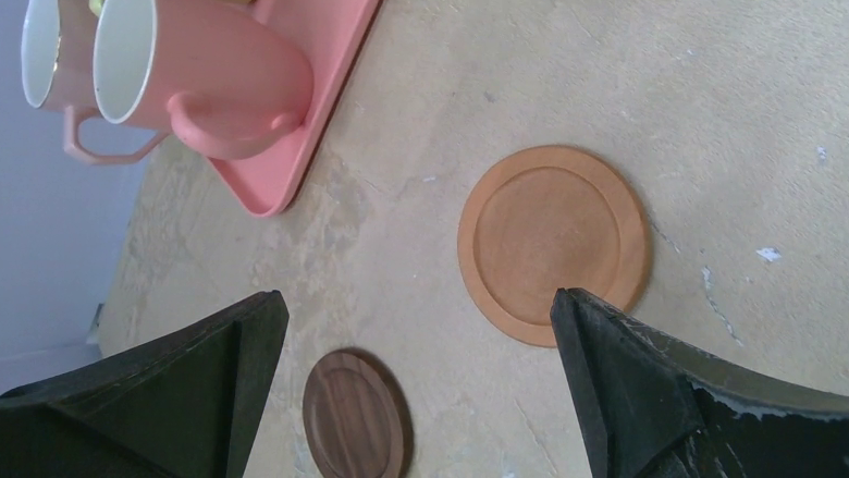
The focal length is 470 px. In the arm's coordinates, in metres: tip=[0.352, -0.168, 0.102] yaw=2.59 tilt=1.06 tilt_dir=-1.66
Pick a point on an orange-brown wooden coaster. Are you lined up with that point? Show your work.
Orange-brown wooden coaster: pixel (552, 228)
Going straight down, the gripper lands at: (538, 287)
Error right in the image ≈ 0.008 m
Error up in the image ≈ 0.026 m
Image right, in the arm's axes = (cos(yaw), sin(yaw)) = (cos(2.59), sin(2.59)) = (-0.852, 0.524)
Image up, in the arm's axes = (-sin(yaw), cos(yaw)) = (-0.524, -0.852)
Move = error right * image right + error up * image up = 0.008 * (-0.852, 0.524) + 0.026 * (-0.524, -0.852) = (-0.020, -0.018) m
Target = tip + move = (0.352, -0.168) + (-0.020, -0.018) = (0.332, -0.186) m
Distance to move = sqrt((-0.020)^2 + (-0.018)^2) = 0.027 m
Lined up (within 0.02 m)? 0.027 >= 0.02, so no
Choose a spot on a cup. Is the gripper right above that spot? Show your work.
Cup: pixel (199, 75)
Going straight down, the gripper lands at: (538, 287)
Error right in the image ≈ -0.148 m
Error up in the image ≈ 0.105 m
Image right, in the arm's axes = (cos(yaw), sin(yaw)) = (cos(2.59), sin(2.59)) = (-0.852, 0.524)
Image up, in the arm's axes = (-sin(yaw), cos(yaw)) = (-0.524, -0.852)
Move = error right * image right + error up * image up = -0.148 * (-0.852, 0.524) + 0.105 * (-0.524, -0.852) = (0.071, -0.167) m
Target = tip + move = (0.352, -0.168) + (0.071, -0.167) = (0.423, -0.335) m
Distance to move = sqrt(0.071^2 + (-0.167)^2) = 0.181 m
Lined up (within 0.02 m)? 0.181 >= 0.02, so no
